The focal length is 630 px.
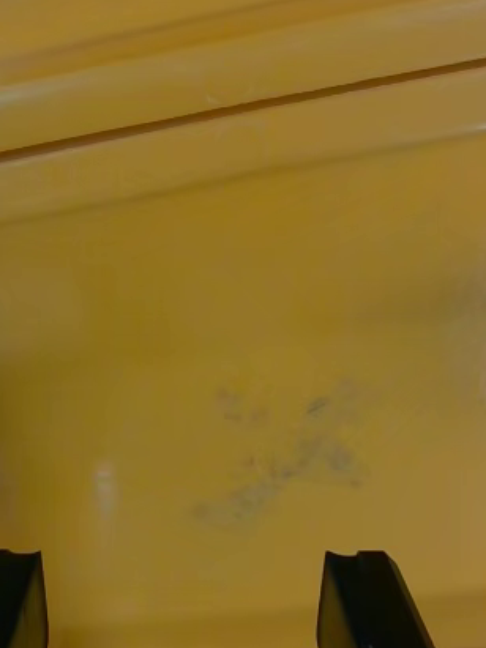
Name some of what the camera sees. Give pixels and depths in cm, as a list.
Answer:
- yellow bin [213,361]: 24.6 cm

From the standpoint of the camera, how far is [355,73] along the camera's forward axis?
139 millimetres

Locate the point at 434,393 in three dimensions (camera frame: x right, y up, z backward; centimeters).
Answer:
(7.5, -2.7, -25.7)

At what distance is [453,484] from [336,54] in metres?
0.203

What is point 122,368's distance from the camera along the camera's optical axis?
246 millimetres

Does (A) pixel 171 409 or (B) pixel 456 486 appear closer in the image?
(A) pixel 171 409

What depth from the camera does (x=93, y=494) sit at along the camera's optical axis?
10.87 inches

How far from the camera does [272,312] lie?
237 mm

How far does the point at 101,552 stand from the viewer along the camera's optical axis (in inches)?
11.53

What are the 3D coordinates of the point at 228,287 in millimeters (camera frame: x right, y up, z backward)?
(-6, 14, -232)

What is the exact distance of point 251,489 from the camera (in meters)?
0.276

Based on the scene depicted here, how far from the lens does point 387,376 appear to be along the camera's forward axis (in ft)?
0.827

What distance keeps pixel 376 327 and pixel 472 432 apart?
0.215 feet

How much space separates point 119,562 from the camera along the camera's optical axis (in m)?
0.296

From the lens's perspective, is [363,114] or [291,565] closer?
[363,114]

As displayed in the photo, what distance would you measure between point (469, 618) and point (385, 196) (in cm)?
21.7

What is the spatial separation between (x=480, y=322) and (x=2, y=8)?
201 mm

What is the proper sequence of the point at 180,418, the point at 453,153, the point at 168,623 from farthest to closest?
the point at 168,623
the point at 180,418
the point at 453,153
